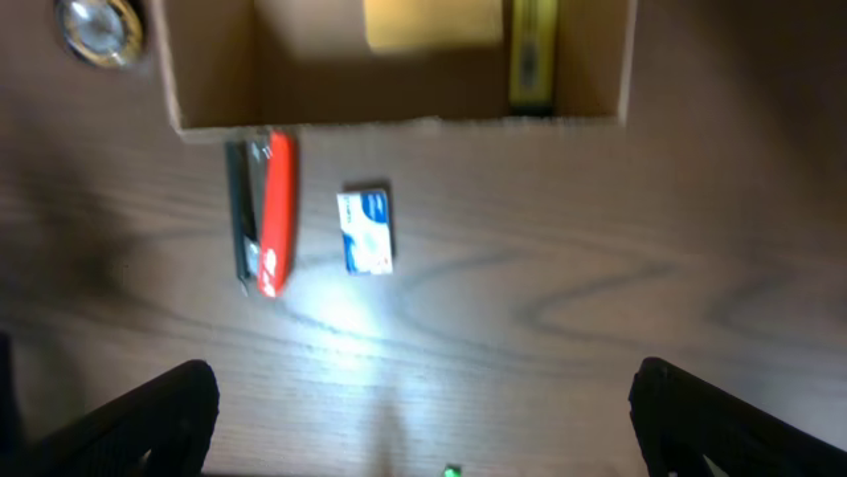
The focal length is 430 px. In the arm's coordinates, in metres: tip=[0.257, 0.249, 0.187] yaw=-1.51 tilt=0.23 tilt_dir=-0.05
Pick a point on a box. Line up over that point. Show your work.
Box: pixel (271, 61)
Where the gripper would land: (413, 228)
Offset right in the image ≈ -0.088 m
Offset up in the image ≈ 0.106 m
Image right, in the arm's axes = (cos(yaw), sin(yaw)) = (cos(-1.51), sin(-1.51)) = (0.061, -0.998)
Image up, in the arm's axes = (-sin(yaw), cos(yaw)) = (0.998, 0.061)
Move = offset right * image right + offset up * image up = -0.088 * (0.061, -0.998) + 0.106 * (0.998, 0.061) = (0.100, 0.094) m
Target = tip + move = (0.257, 0.249) + (0.100, 0.094) = (0.357, 0.343) m
Length of the move = sqrt(0.100^2 + 0.094^2) = 0.137 m
Lined up to begin with (within 0.02 m)? 0.137 >= 0.02, so no
